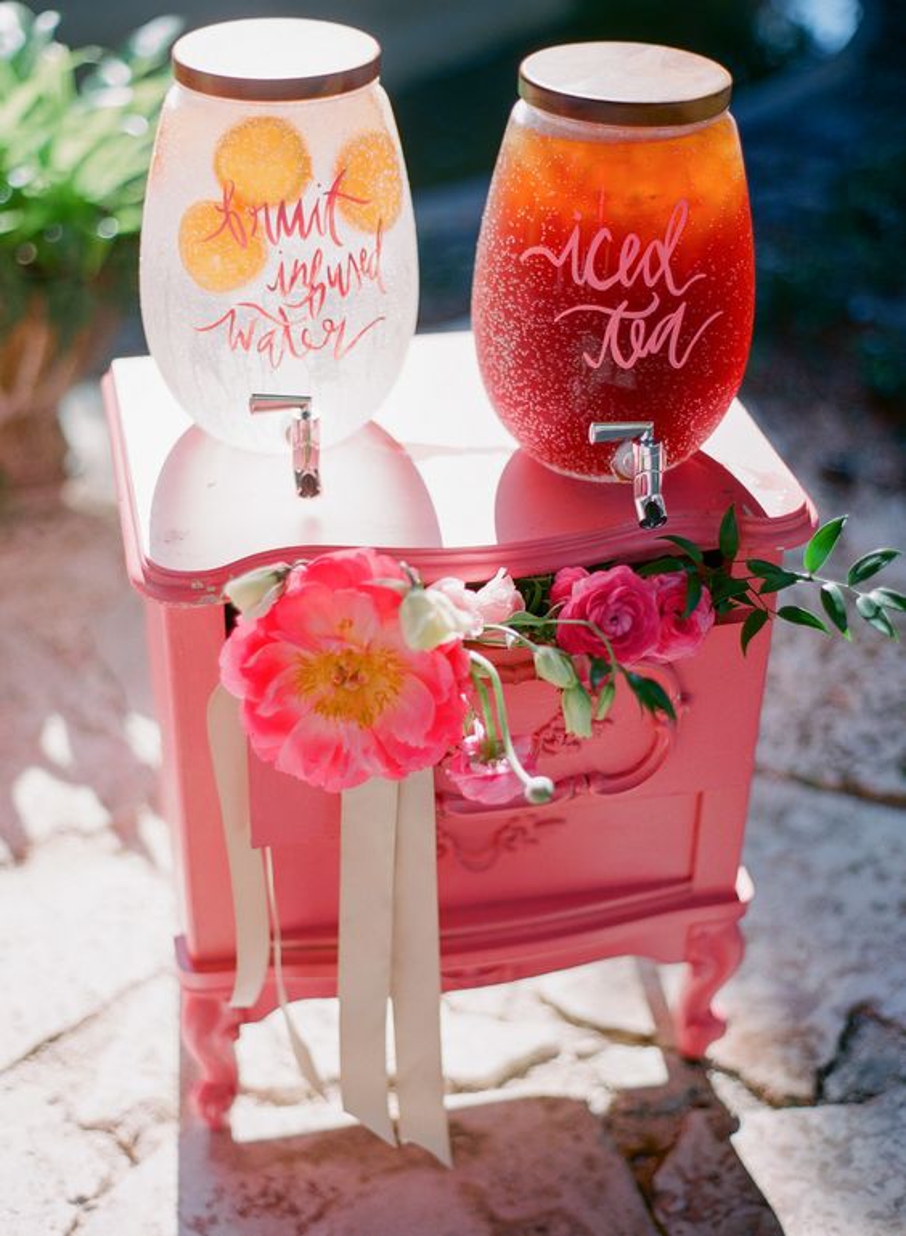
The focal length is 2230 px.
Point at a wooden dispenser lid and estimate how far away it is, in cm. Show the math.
Position in the image: (625, 84)
Edges: (519, 77), (731, 89)
Size in pixels = √((731 - 519)² + (89 - 77)²) = 212 px
Physical size ≈ 14.9 cm
Distance = focal length · physical size / size in pixels = 2230 · 14.9 / 212 = 156.7 cm
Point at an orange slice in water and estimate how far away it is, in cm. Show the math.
Position in the image: (370, 180)
Edges: (368, 132), (371, 230)
Size in pixels = √((371 - 368)² + (230 - 132)²) = 98 px
Physical size ≈ 7.1 cm
Distance = focal length · physical size / size in pixels = 2230 · 7.1 / 98 = 161.6 cm
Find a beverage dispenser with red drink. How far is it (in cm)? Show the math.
Position in the image: (617, 266)
Edges: (622, 44), (641, 521)
Size in pixels = √((641 - 622)² + (521 - 44)²) = 477 px
Physical size ≈ 34.2 cm
Distance = focal length · physical size / size in pixels = 2230 · 34.2 / 477 = 159.9 cm
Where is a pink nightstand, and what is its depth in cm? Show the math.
Position in the image: (492, 860)
Edges: (106, 397), (736, 937)
Size in pixels = √((736 - 106)² + (937 - 397)²) = 830 px
Physical size ≈ 64.7 cm
Distance = focal length · physical size / size in pixels = 2230 · 64.7 / 830 = 173.8 cm
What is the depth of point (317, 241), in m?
1.597
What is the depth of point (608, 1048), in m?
2.032
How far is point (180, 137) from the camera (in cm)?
158.7
